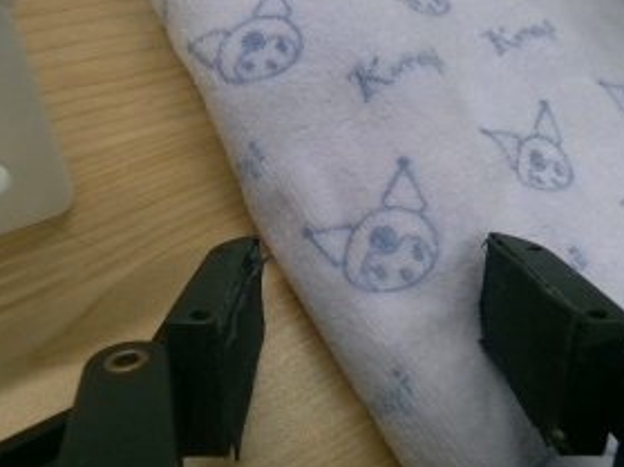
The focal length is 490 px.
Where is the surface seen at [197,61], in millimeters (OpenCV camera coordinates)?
(-28, -43, 122)

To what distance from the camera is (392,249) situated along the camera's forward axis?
0.091 meters

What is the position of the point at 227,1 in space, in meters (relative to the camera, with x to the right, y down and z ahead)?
(-0.021, -0.058, 0.122)

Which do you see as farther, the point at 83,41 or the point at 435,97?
the point at 83,41

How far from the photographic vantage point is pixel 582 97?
130 mm

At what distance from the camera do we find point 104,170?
127 millimetres

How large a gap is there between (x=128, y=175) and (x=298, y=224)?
0.190 feet

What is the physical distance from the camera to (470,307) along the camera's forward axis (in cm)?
9.1

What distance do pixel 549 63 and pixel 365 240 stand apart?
0.083m

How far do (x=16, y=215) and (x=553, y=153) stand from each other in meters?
0.123

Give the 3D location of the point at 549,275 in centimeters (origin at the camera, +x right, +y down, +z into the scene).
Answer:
(3.8, 0.7, 7.6)

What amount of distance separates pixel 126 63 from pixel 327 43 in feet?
0.219

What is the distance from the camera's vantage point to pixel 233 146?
117mm

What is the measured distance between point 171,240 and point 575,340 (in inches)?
3.53

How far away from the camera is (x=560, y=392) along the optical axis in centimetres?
7.0

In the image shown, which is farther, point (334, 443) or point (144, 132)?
point (144, 132)

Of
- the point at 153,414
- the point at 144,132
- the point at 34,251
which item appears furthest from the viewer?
the point at 144,132

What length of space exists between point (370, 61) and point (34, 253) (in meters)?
0.091

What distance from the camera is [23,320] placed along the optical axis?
10.4 centimetres

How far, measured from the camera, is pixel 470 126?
10.4 cm

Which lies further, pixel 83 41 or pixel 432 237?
pixel 83 41

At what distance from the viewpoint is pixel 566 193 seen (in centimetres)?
10.8

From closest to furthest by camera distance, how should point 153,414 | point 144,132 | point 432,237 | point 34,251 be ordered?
point 153,414
point 432,237
point 34,251
point 144,132
